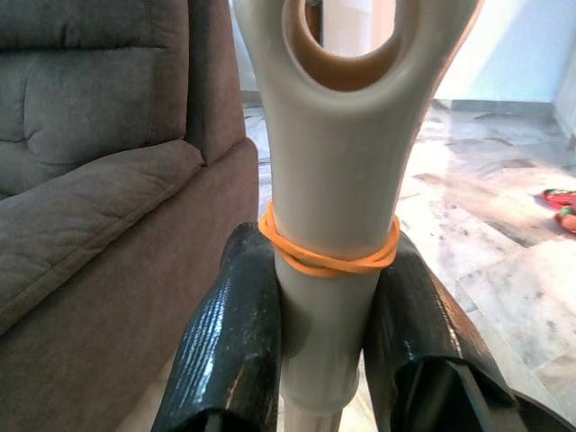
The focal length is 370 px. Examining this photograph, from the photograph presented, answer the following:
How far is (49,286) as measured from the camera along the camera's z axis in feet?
1.514

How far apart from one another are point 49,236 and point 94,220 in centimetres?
6.3

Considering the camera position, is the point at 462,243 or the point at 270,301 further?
the point at 462,243

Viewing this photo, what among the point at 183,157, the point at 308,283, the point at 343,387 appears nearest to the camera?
the point at 308,283

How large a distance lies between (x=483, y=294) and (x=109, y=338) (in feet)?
3.425

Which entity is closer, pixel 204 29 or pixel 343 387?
pixel 343 387

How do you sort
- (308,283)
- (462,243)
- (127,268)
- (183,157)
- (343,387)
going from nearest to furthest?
(308,283)
(343,387)
(127,268)
(183,157)
(462,243)

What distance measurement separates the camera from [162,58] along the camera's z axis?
0.783 meters

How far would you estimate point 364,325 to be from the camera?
7.7 centimetres

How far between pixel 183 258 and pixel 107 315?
0.218 metres

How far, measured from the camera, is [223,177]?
87.6 centimetres

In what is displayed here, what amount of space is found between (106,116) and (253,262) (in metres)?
0.875

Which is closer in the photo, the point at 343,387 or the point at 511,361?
the point at 343,387

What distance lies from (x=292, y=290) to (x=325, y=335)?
1.3cm

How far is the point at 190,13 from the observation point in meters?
0.779

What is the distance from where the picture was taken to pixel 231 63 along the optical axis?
2.821 feet

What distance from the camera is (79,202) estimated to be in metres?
0.574

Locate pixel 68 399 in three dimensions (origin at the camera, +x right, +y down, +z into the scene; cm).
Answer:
(-32.1, 26.7, 52.9)

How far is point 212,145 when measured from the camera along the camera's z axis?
0.843m

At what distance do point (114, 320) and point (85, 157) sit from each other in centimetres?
40.8

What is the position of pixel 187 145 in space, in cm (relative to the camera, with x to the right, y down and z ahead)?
(-22.8, -15.1, 81.1)

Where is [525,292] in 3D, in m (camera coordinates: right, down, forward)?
(0.728, 0.243, 1.140)

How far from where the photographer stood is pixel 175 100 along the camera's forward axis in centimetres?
79.3
